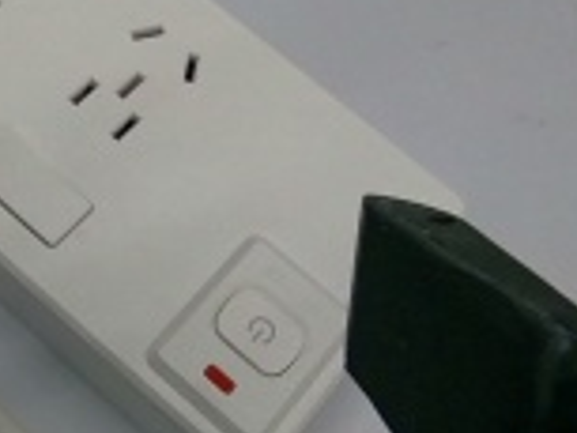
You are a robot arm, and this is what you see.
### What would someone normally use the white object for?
It is a power strip, used for plugging in electrical devices.

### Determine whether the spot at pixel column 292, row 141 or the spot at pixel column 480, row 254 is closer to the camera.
spot at pixel column 480, row 254

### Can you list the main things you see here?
White power strip, dark gripper finger, pale surface

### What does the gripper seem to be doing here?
Possibly reaching to press a switch

